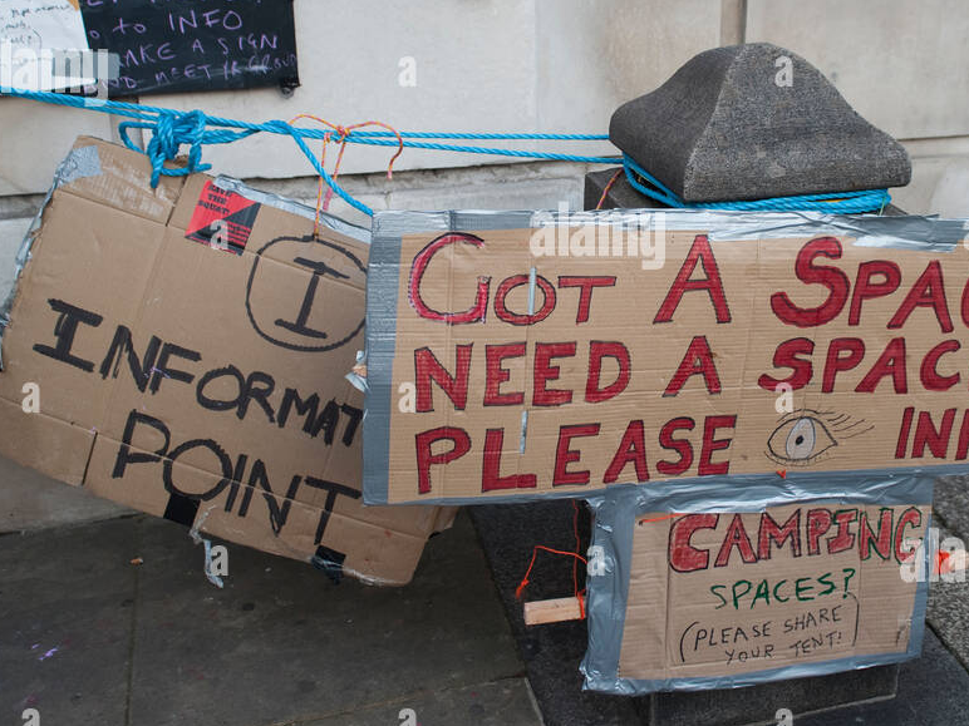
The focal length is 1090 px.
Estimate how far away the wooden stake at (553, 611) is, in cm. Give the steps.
Endpoints: (522, 615), (584, 607)
Actual size ≈ 14.4 cm
Apparent size = √((584 − 522)² + (615 − 607)²) = 63 px
Distance = focal length × actual size ÷ apparent size = 1090 × 14.4 ÷ 63 = 249.1 cm
